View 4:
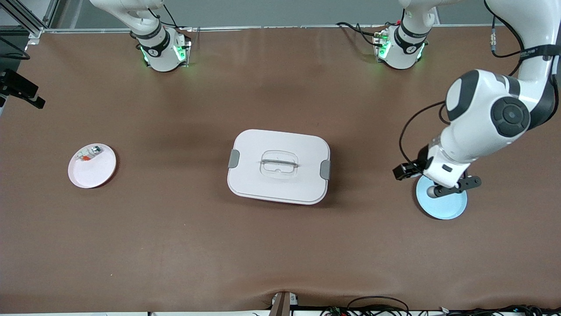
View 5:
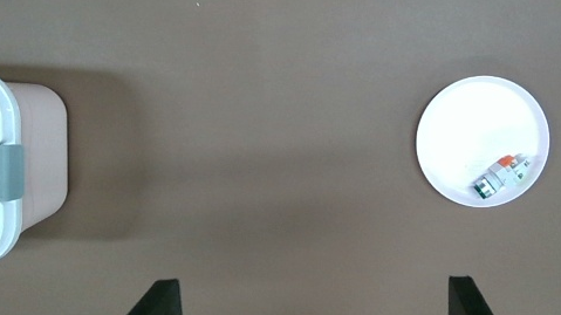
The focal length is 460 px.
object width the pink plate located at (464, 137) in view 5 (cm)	18.7
